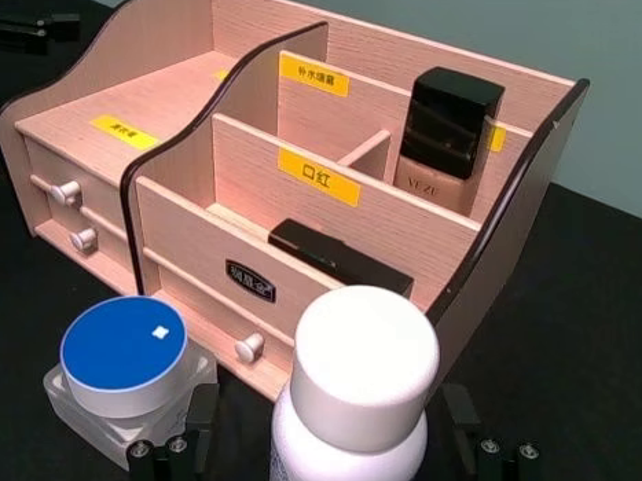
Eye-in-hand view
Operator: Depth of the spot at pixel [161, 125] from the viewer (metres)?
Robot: Close to 0.326 m.
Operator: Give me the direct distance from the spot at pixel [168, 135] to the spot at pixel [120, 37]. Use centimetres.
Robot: Roughly 9.0 cm in a straight line.
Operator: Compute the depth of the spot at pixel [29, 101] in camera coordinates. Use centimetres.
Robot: Its depth is about 31.8 cm.
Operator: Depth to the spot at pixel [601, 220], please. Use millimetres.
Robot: About 428 mm from the camera.
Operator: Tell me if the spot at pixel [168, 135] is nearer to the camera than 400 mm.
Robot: Yes
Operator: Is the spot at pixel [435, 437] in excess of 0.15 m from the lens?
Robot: Yes
